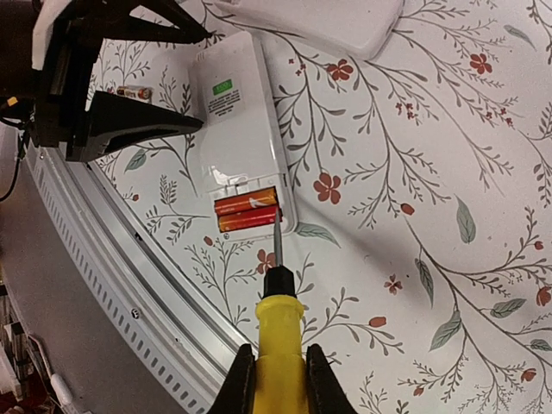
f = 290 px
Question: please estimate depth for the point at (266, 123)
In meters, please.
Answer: Somewhere near 0.169 meters.

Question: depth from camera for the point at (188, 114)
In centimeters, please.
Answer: Close to 21.3 centimeters.

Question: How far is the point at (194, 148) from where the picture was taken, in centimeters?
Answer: It's 21.2 centimeters away.

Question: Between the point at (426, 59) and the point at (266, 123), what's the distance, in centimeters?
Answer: It's about 10.4 centimeters.

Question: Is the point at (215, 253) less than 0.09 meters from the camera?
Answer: No

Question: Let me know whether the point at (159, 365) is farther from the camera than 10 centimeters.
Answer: Yes

